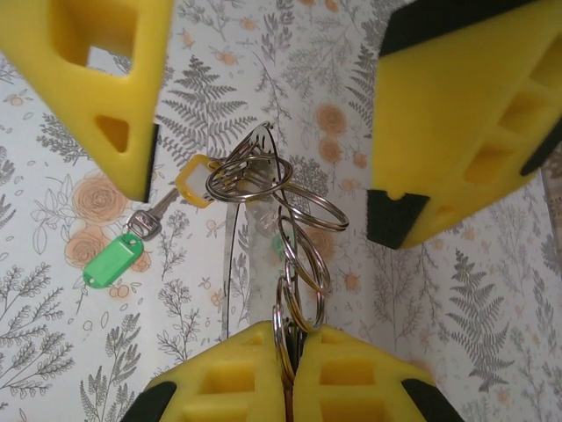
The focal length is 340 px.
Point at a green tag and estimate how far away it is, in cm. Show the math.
Location: (124, 251)
Edge pixels: (102, 250), (123, 272)
Span in the image = √((123 − 102)² + (272 − 250)²) = 30 px
Actual span ≈ 2.3 cm
Distance from the camera = focal length × actual span / span in the image = 340 × 2.3 / 30 = 26.1 cm
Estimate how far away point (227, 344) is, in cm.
7.8
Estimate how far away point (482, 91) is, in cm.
6.9
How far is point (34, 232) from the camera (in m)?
0.249
